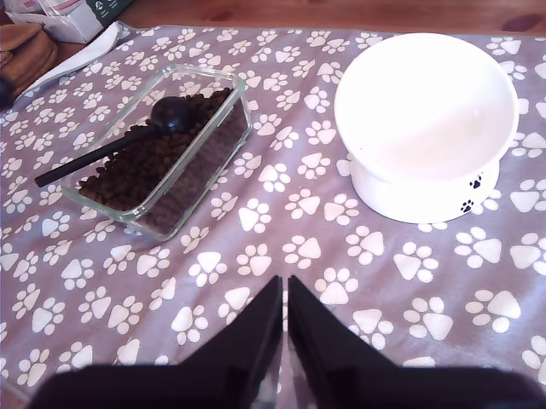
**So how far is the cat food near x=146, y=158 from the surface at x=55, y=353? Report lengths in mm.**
approximately 194 millimetres

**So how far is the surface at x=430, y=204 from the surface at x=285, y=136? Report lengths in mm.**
approximately 165 millimetres

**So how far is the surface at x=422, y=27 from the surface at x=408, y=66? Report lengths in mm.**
approximately 189 millimetres

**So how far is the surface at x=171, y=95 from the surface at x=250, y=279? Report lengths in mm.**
approximately 267 millimetres

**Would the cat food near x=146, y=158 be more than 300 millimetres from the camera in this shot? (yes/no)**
yes

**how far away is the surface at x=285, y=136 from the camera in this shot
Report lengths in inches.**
approximately 15.7 inches

